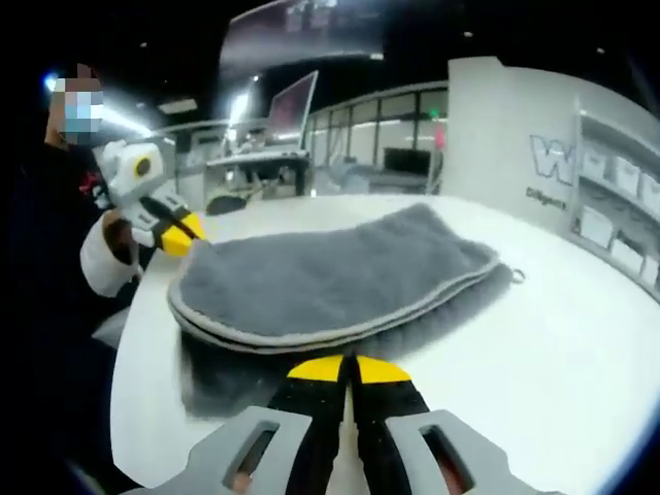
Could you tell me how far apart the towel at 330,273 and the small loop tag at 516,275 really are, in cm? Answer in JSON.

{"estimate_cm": 27.5}

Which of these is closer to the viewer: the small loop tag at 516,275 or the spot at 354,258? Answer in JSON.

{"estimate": "spot at 354,258"}

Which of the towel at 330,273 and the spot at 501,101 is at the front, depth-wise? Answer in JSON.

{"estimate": "towel at 330,273"}

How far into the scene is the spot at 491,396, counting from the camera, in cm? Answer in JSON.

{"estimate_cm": 9.4}

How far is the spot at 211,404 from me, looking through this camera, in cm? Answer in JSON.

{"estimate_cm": 8.2}

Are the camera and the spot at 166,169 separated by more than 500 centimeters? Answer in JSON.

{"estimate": false}

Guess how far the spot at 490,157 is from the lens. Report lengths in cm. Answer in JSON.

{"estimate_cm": 201.5}

